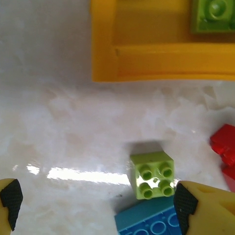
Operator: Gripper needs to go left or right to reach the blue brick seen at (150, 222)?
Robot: right
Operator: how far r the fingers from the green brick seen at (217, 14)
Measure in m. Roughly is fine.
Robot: 0.14 m
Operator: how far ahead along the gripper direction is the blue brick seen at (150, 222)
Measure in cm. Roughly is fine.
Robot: 4 cm
